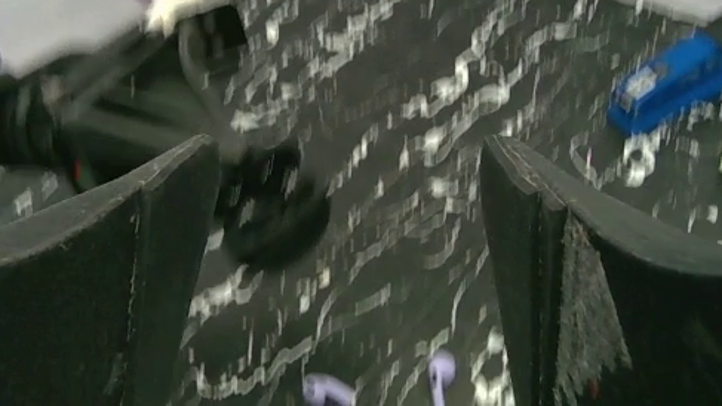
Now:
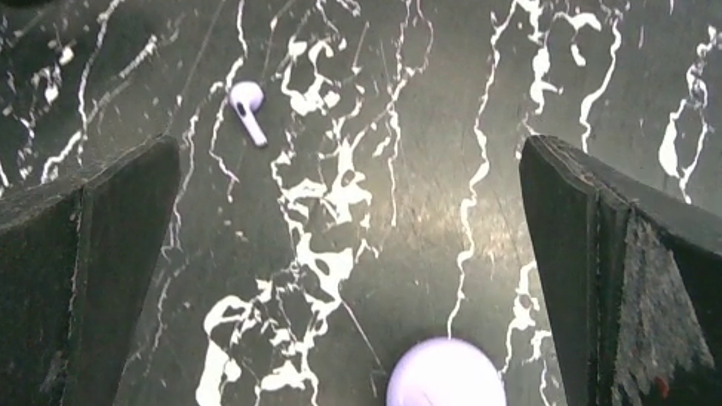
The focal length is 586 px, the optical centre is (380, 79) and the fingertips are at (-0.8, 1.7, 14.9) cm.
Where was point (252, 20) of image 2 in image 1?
[466, 308]
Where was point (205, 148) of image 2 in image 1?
[395, 399]
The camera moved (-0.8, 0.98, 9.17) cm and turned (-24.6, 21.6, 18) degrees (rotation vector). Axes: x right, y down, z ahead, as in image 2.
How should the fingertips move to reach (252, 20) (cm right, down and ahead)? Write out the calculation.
Same point in image 1: (466, 308)
Lens distortion: small, but the parallax is too slight for a reliable depth
Depth ≈ 31.6 cm
Right of the camera = (x − centre x) × depth ÷ focal length = (252 − 380) × 31.6 ÷ 586 = -6.9 cm
Down from the camera = (y − centre y) × depth ÷ focal length = (20 − 79) × 31.6 ÷ 586 = -3.2 cm
Offset = (right, down, depth) − fingertips = (-6.9, -3.2, 31.6) − (-0.8, 1.7, 14.9) = (-6.1, -4.9, 16.7) cm
Would the fingertips close on that exact spot? no
